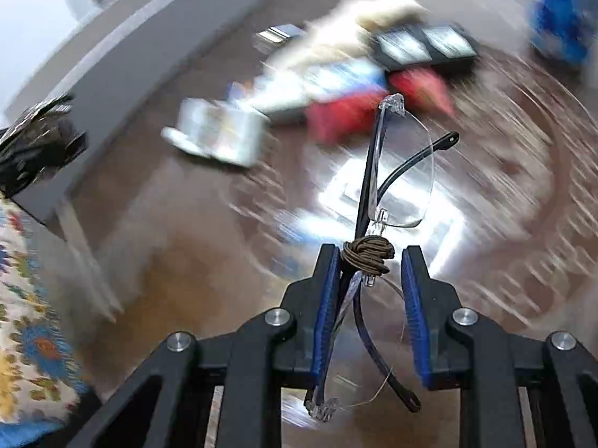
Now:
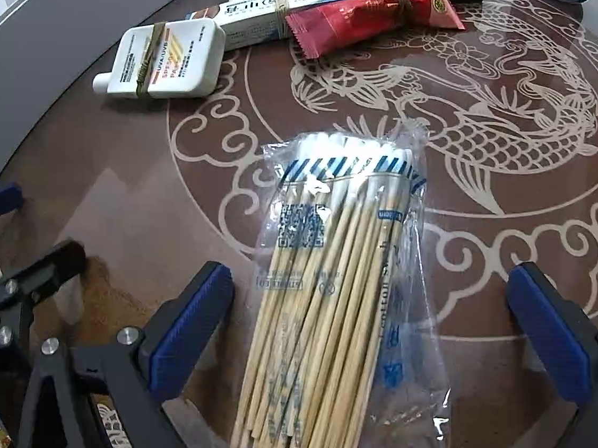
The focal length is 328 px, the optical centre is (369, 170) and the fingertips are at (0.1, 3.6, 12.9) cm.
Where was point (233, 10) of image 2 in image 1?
[271, 92]
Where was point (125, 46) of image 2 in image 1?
[188, 114]
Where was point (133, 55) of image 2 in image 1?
[196, 124]
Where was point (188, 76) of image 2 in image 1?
[239, 151]
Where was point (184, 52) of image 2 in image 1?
[234, 131]
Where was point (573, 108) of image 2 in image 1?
[524, 199]
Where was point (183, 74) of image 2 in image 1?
[234, 148]
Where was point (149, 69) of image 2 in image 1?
[209, 137]
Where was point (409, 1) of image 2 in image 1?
[404, 96]
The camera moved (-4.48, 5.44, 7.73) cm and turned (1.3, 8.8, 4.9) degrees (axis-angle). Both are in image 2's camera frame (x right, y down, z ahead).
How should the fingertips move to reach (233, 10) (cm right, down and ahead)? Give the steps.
Same point in image 1: (271, 92)
Lens distortion: too large to triangulate
Estimated depth ≈ 19.3 cm
Right of the camera ≈ -9.4 cm
Down from the camera ≈ -11.1 cm
Offset = (right, down, depth) − fingertips = (-9.4, -11.1, 19.3) − (0.1, 3.6, 12.9) = (-9.5, -14.7, 6.4) cm
Between the fingers? no
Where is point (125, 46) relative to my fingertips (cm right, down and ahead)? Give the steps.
Same point in image 1: (188, 114)
Lens distortion: too large to triangulate
Estimated depth ≈ 16.4 cm
Right of the camera ≈ -16.5 cm
Down from the camera ≈ -8.4 cm
Offset = (right, down, depth) − fingertips = (-16.5, -8.4, 16.4) − (0.1, 3.6, 12.9) = (-16.6, -12.0, 3.5) cm
Between the fingers? no
